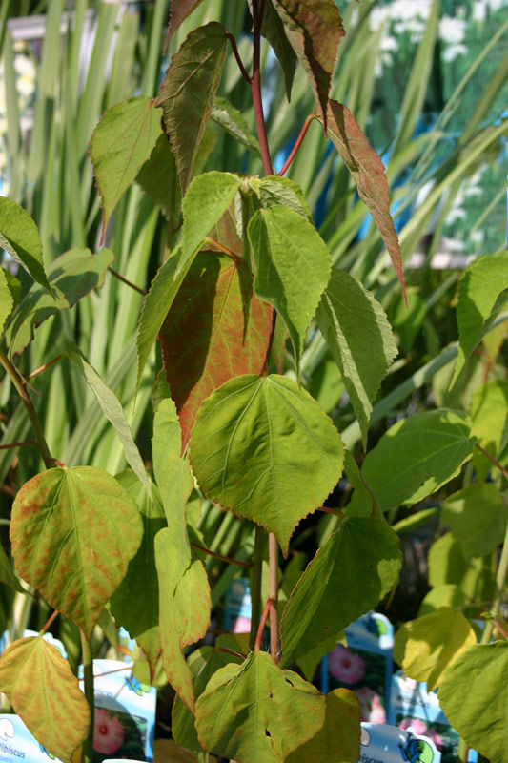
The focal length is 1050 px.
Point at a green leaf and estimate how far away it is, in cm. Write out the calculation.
Position in the image: (142, 574)
Edges: (136, 477), (152, 673)
Apparent span = √((152 − 136)² + (673 − 477)²) = 197 px
Physical span ≈ 14.0 cm
Distance = focal length × physical span ÷ apparent span = 1050 × 14.0 ÷ 197 = 74.6 cm
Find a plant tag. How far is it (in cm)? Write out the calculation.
Position in the image: (363, 665)
Edges: (361, 719), (365, 614)
Apparent span = √((365 − 361)² + (719 − 614)²) = 105 px
Physical span ≈ 9.2 cm
Distance = focal length × physical span ÷ apparent span = 1050 × 9.2 ÷ 105 = 92.0 cm
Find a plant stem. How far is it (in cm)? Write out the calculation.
Position in the image: (256, 584)
Edges: (251, 650), (259, 526)
Apparent span = √((259 − 251)² + (650 − 526)²) = 124 px
Physical span ≈ 8.2 cm
Distance = focal length × physical span ÷ apparent span = 1050 × 8.2 ÷ 124 = 69.4 cm
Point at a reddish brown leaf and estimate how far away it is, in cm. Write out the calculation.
Position in the image: (366, 176)
Edges: (330, 100), (406, 304)
Apparent span = √((406 − 330)² + (304 − 100)²) = 218 px
Physical span ≈ 12.7 cm
Distance = focal length × physical span ÷ apparent span = 1050 × 12.7 ÷ 218 = 61.2 cm
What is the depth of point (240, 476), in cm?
61.3
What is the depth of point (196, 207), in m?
0.575
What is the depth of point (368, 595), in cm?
66.4
